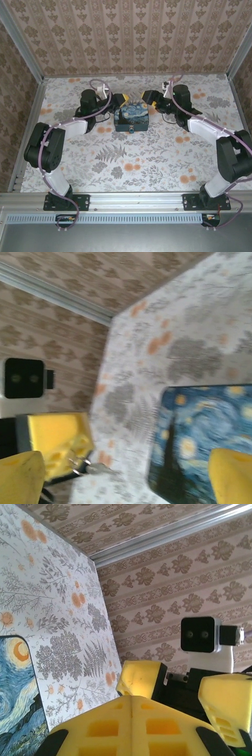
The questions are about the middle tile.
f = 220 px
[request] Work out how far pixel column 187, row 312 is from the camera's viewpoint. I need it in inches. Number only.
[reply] 16.1
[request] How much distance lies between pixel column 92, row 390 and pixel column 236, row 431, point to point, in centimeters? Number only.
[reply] 64.1
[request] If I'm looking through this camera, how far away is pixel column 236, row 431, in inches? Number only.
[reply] 7.4
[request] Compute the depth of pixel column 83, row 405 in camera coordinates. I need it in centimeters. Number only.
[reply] 77.2
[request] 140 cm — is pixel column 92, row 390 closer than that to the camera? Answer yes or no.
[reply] Yes
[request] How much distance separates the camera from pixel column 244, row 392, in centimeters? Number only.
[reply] 19.1
